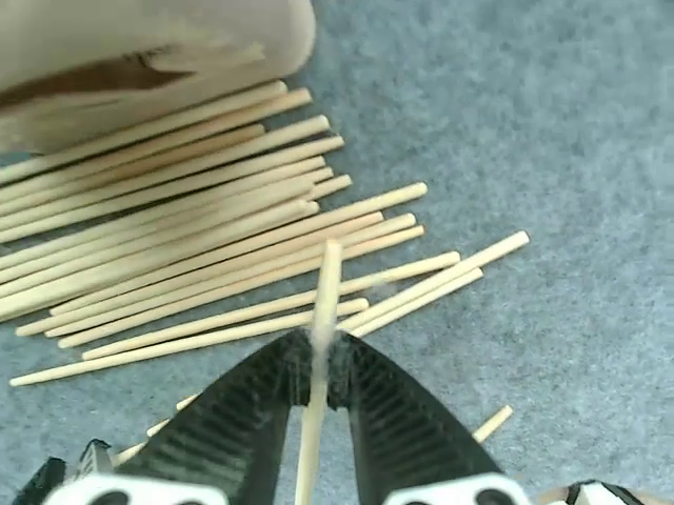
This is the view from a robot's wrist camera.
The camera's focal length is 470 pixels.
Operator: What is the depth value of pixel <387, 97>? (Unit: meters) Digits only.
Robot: 0.191
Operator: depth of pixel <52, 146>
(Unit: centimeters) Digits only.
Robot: 19.4
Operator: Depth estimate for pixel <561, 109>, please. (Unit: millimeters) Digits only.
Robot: 189
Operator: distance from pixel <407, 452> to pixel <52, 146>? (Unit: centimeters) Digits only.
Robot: 18.8
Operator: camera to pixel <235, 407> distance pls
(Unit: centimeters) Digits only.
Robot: 9.5
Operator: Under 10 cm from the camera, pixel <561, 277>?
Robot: Nope
